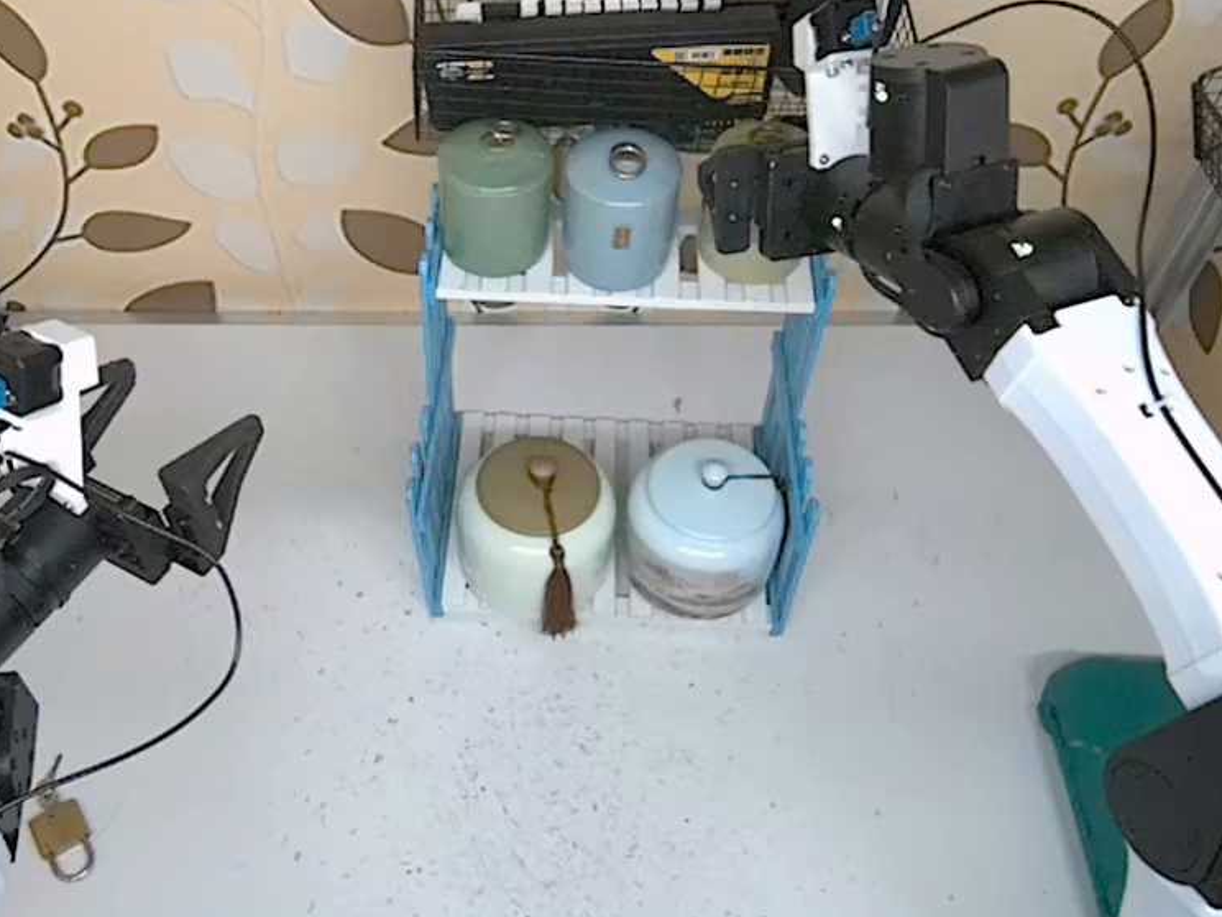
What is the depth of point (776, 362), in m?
1.017
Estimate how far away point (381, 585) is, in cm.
103.6
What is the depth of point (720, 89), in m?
0.855
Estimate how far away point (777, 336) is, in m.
1.014
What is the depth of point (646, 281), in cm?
87.1
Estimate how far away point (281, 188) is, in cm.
114.3
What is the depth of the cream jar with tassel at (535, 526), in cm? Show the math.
Endpoints: (535, 436), (535, 617)
Physical size ≈ 14.4 cm
Size in the image = 617 - 436 = 181 px
Focal length ≈ 1210 px
Depth = focal length × physical size / size in the image = 1210 × 14.4 / 181 = 96.3 cm
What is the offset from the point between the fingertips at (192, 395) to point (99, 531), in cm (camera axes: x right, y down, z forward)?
-3.2, 7.3, -6.9
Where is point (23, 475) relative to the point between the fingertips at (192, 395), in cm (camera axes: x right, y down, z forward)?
-5.4, 4.3, -11.3
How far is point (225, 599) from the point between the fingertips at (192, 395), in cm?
16.7
